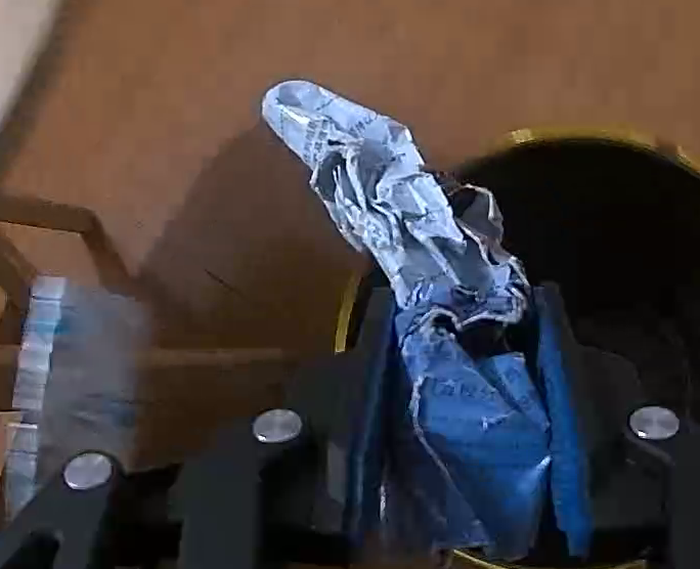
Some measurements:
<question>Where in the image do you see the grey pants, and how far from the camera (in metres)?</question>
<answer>No grey pants in view, so I can't say.</answer>
<question>Determine whether the surface at 422,246 is positioned at a distance of less than 0.06 meters from the camera.</question>
<answer>no</answer>
<question>Where in the image do you see the crumpled wrapper, and how far from the camera (in metres)?</question>
<answer>422,242, 0.133 meters</answer>
